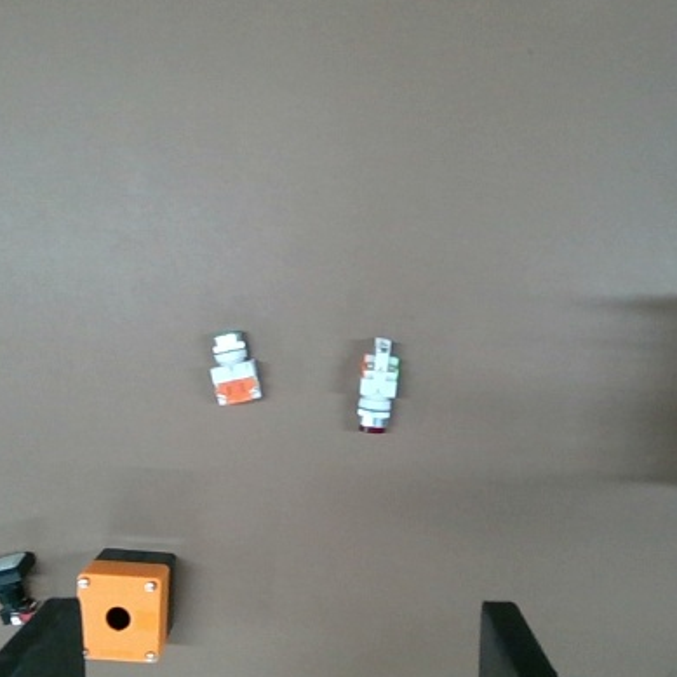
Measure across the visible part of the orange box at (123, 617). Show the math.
True size ≈ 9.5 cm
Edge pixels: (121, 661), (127, 551)
Apparent size = √((127 - 121)² + (661 - 551)²) = 110 px
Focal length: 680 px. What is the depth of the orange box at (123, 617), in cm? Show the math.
Distance = focal length · true size / apparent size = 680 · 9.5 / 110 = 58.7 cm
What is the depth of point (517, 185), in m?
0.600
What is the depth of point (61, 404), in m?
0.618
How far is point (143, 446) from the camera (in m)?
0.623
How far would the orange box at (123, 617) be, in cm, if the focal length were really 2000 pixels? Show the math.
Distance = focal length · true size / apparent size = 2000 · 9.5 / 110 = 172.7 cm
